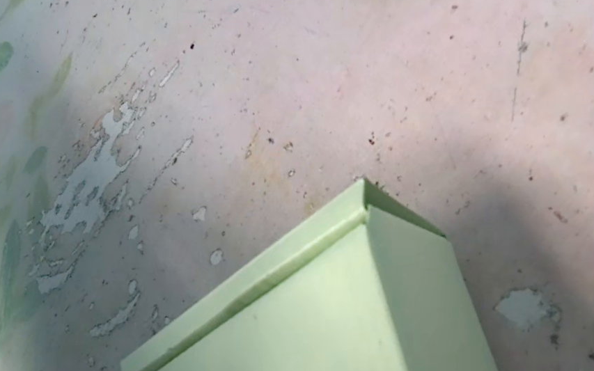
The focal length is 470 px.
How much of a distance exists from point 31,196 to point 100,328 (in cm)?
12.6

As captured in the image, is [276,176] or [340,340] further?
[276,176]

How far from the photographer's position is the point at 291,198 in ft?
0.615

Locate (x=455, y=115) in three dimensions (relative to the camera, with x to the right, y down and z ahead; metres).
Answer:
(0.052, -0.021, 0.148)

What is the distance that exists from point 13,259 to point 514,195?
1.028ft

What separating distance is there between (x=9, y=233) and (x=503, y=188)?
1.061ft

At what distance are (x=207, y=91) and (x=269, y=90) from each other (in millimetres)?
42

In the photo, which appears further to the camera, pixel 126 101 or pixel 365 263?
pixel 126 101

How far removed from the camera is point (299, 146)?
19.2 cm

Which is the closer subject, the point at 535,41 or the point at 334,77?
the point at 535,41

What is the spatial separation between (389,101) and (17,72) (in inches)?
13.24

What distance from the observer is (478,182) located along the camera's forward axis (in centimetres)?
13.6

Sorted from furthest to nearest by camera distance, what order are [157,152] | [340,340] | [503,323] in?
[157,152] → [503,323] → [340,340]

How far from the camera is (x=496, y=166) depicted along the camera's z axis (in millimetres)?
134

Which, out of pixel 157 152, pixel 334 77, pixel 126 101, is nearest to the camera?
pixel 334 77

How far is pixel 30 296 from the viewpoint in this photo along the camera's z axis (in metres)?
0.307

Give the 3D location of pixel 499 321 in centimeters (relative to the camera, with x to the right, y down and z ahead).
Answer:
(5.6, 3.5, 11.9)

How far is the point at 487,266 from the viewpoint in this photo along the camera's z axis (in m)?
0.126

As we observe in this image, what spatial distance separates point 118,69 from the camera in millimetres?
310

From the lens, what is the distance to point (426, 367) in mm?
88

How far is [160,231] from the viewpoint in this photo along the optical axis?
9.42 inches

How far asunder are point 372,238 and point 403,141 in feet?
0.229

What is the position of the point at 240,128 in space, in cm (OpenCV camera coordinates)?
(-2.2, -2.2, 22.1)
